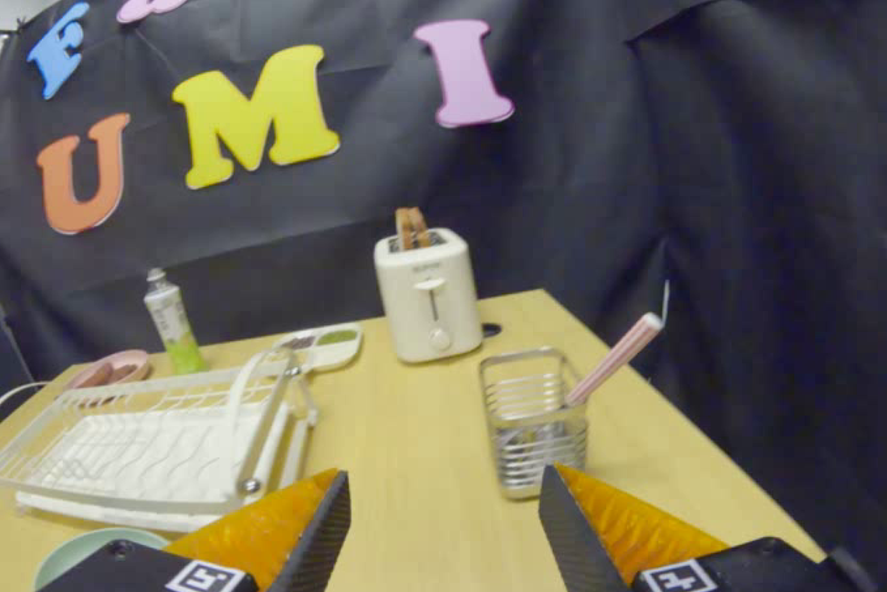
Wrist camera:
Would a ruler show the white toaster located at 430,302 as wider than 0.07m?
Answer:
Yep.
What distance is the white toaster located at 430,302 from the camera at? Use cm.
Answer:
52.4cm.
